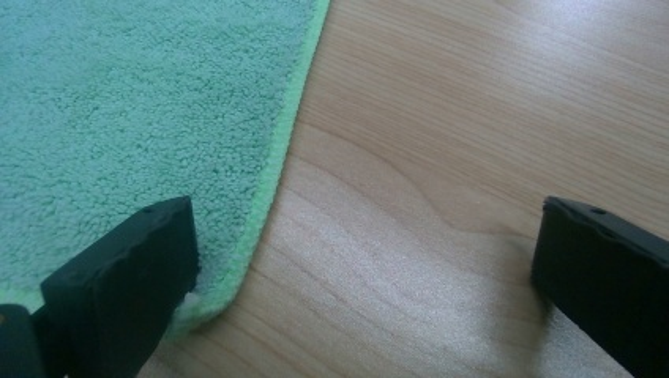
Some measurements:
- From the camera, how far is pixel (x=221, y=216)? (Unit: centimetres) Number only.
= 9.2
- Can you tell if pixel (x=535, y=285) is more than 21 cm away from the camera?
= No.
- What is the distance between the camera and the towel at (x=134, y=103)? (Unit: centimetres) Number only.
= 12.2
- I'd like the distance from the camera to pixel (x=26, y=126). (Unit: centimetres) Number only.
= 10.5
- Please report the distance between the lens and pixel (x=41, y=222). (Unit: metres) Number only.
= 0.090
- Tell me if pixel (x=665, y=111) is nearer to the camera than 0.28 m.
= Yes.
